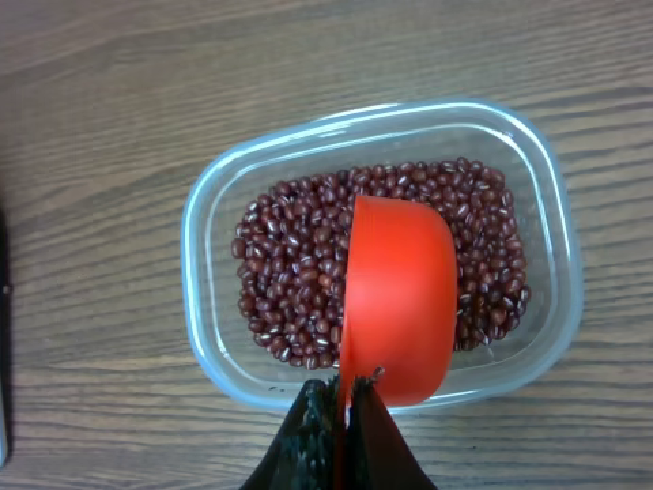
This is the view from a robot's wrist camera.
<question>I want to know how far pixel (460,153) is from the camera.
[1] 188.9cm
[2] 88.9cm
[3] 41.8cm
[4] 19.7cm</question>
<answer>4</answer>
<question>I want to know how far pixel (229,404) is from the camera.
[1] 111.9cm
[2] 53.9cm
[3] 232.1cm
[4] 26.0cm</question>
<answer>4</answer>
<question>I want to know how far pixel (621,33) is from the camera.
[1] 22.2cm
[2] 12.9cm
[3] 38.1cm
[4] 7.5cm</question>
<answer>1</answer>
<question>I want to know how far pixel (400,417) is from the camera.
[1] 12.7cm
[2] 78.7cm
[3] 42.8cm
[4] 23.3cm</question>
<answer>4</answer>
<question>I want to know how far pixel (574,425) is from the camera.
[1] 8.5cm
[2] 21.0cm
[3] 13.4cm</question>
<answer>2</answer>
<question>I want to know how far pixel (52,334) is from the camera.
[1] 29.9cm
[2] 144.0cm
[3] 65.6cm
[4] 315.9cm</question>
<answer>1</answer>
